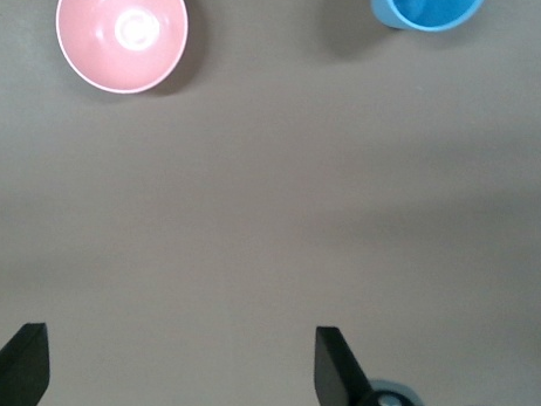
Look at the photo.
Query: Would you say the bowl at (121, 6) is left or right of the gripper?
Result: left
Query: how far till the fingertips are even with the bowl at (121, 6)
(Unit: cm) Number only.
Result: 36.0
Query: Report the bowl at (121, 6)'s offset above or below the gripper's aim line in the gripper's own frame. (Unit: cm)
Result: 20.2 up
